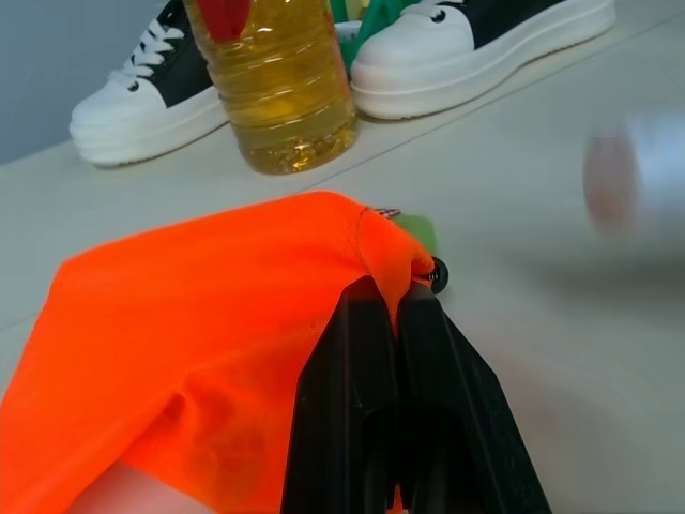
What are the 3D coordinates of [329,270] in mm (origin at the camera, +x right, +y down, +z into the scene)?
(-4, 3, 117)

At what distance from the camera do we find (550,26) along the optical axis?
1.171ft

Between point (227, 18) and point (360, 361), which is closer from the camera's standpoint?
point (360, 361)

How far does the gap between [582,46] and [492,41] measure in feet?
0.344

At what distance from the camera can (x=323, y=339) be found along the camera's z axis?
2.81 inches

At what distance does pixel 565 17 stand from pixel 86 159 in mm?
467

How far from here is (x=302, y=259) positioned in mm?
122

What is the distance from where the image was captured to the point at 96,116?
1.318 feet

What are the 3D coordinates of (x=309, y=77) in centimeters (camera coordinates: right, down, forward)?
(-2.3, -12.6, 29.6)

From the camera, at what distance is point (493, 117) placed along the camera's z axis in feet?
1.026

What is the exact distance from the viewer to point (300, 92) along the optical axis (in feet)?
0.979

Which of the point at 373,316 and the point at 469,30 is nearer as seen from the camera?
the point at 373,316

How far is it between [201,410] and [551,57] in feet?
1.302

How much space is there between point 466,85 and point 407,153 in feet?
0.276

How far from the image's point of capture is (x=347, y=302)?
7.7cm

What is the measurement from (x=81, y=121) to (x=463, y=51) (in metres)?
0.359

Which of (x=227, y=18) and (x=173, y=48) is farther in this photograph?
(x=173, y=48)

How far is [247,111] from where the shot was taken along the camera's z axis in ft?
1.012

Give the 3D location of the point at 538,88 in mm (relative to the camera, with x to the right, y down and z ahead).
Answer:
(154, -134, 331)

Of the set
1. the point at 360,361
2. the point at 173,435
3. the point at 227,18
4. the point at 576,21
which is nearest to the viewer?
the point at 360,361

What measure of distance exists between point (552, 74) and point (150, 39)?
36.5 cm

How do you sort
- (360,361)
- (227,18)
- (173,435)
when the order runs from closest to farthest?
(360,361), (173,435), (227,18)

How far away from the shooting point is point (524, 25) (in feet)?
1.129
